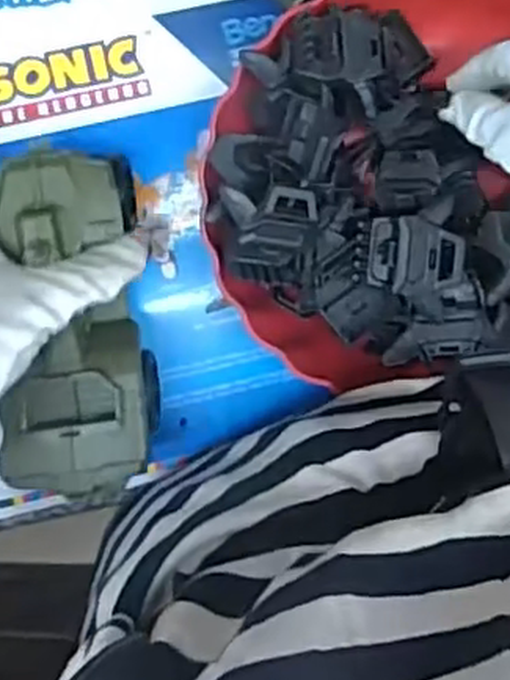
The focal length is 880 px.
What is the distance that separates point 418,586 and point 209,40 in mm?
350

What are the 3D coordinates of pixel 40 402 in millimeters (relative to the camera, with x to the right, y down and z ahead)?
(-113, 31, 490)

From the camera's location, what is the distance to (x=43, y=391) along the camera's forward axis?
490 millimetres

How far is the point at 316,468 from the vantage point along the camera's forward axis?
1.282 feet

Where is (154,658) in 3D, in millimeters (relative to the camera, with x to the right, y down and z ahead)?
(-29, 95, 289)

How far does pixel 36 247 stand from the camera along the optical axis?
0.45 metres

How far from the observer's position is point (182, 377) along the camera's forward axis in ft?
1.78

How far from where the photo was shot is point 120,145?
0.53m

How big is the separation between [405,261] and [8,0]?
27.7 centimetres

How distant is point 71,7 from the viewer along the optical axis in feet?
1.65

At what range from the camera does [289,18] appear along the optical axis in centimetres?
45.4

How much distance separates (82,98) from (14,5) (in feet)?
0.21

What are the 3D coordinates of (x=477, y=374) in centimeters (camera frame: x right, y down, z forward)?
(9.2, 1.4, 36.1)

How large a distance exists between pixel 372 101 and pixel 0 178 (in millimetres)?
200

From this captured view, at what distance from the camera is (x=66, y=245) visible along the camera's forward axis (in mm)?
461

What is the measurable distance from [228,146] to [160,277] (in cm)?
10.2

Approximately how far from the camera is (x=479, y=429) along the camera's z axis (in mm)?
359

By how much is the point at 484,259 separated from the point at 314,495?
0.18 m
